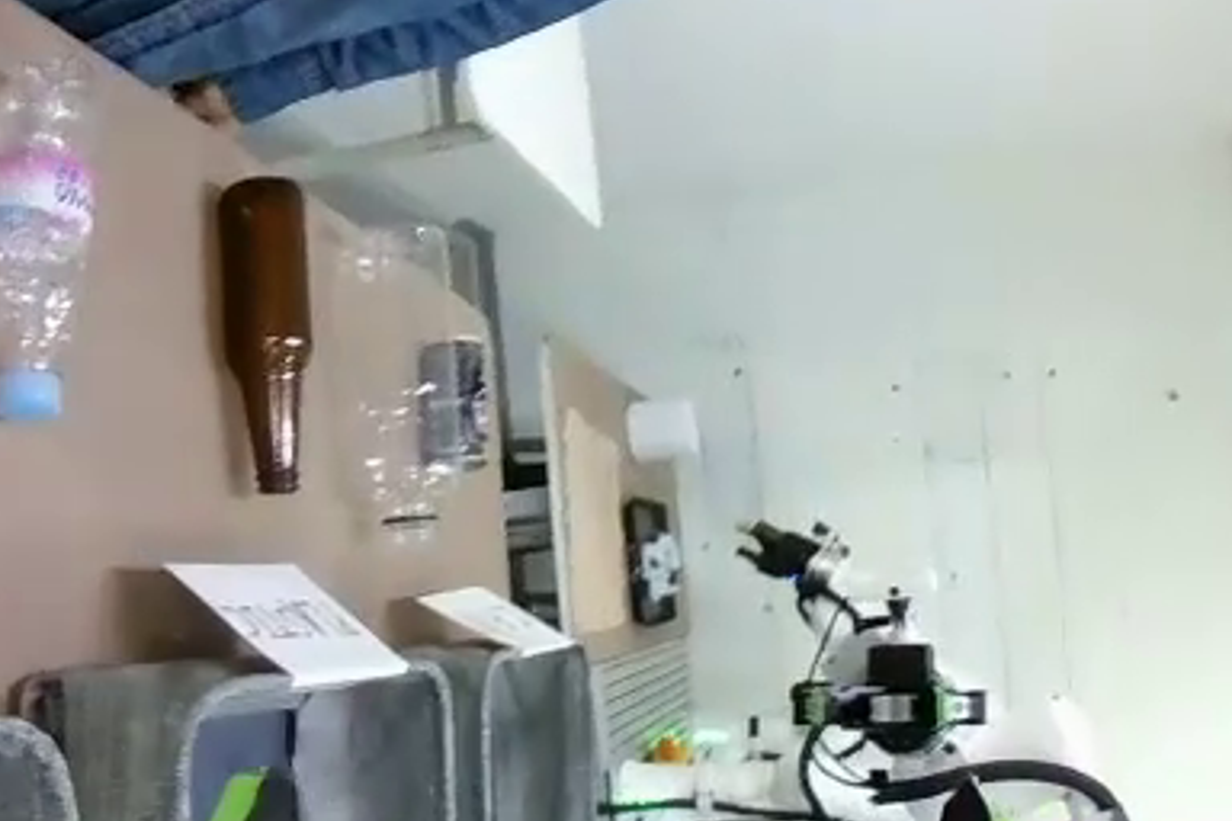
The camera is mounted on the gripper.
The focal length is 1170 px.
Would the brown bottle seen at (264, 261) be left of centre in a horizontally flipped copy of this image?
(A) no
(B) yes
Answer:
A
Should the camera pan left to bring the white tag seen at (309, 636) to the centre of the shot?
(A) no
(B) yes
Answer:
B
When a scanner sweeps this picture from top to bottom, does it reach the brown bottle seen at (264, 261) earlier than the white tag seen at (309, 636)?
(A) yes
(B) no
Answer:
A
